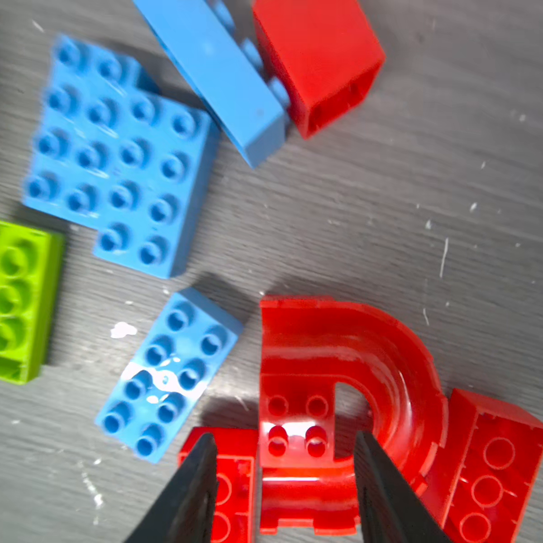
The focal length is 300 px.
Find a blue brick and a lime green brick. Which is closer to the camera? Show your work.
Blue brick: pixel (191, 25), depth ≈ 10.5 cm
Lime green brick: pixel (13, 272), depth ≈ 13.3 cm
Depths: 10.5 < 13.3
Closer: blue brick
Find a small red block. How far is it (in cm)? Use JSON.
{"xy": [321, 50], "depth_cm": 10.5}
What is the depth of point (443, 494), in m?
0.129
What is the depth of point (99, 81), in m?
0.117
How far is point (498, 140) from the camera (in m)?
0.135
